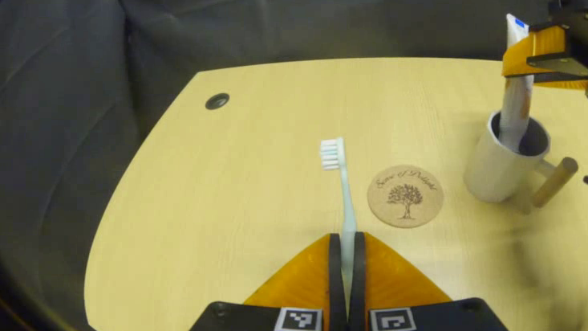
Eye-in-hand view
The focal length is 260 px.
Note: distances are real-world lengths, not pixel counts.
Question: How much is the distance from the point at 341,21 to the point at 264,202?
Answer: around 53.4 cm

Question: How much is the distance from the point at 411,114 to the point at 283,219?
Answer: around 27.9 cm

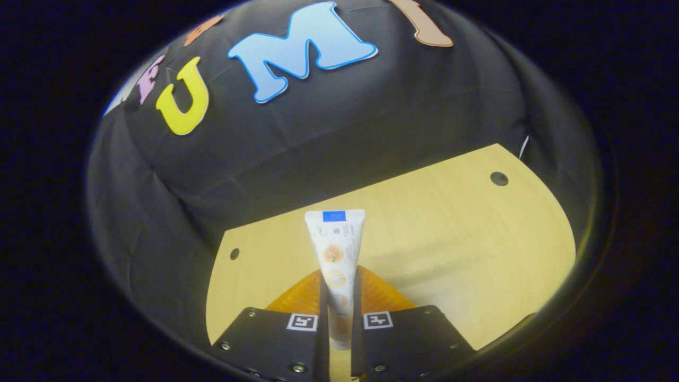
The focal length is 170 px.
Question: How much is the distance from the point at 317,119 to the point at 397,155?
Answer: around 24.5 cm

Question: How much is the distance from the point at 339,275 to the point at 264,144?
Answer: around 44.8 cm

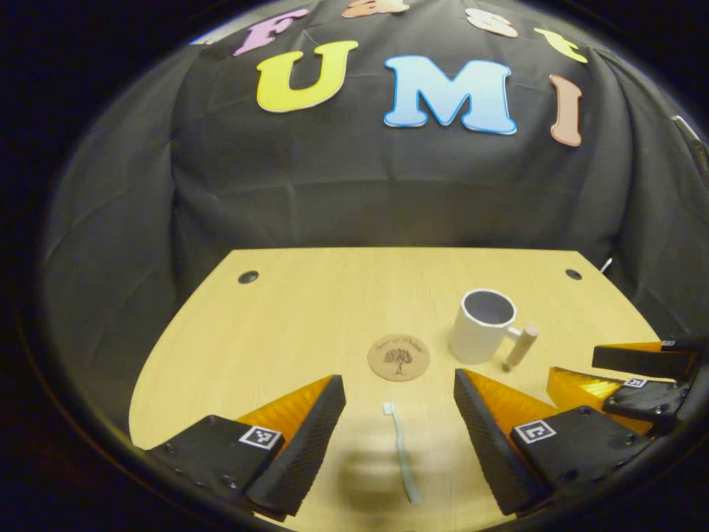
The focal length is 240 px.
Question: How much is the distance from the point at 235,159 to the point at 402,359?
Answer: around 81.7 cm

Question: How much is the distance from the point at 396,267 to the point at 255,331?
Answer: around 35.7 cm

